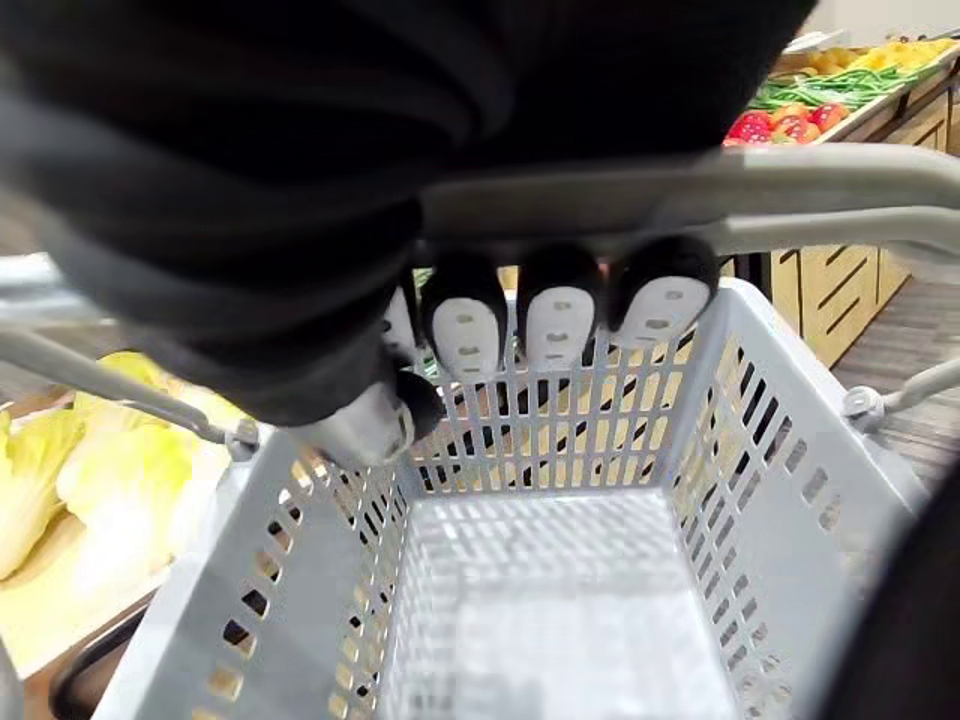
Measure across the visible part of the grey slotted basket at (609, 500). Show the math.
Real size ~ 24.5 cm
Opposite edges: (216, 500), (921, 500)
Size in the image = 921 - 216 = 705 px
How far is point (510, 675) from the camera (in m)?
0.293
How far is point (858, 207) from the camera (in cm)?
6.9
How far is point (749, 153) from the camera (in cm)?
6.6
